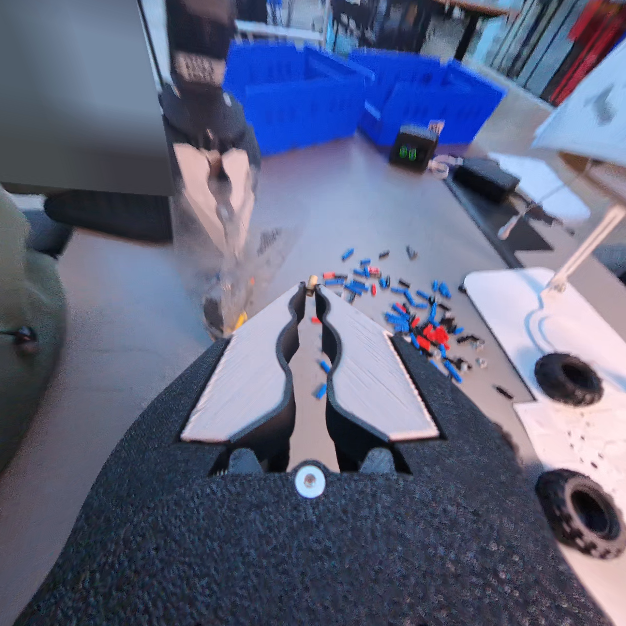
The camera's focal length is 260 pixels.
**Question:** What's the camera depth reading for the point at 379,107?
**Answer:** 69 cm

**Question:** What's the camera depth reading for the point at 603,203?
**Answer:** 196 cm

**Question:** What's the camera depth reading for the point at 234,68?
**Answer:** 51 cm

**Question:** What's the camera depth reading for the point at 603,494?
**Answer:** 20 cm

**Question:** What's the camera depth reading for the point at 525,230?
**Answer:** 45 cm

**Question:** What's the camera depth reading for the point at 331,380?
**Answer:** 8 cm

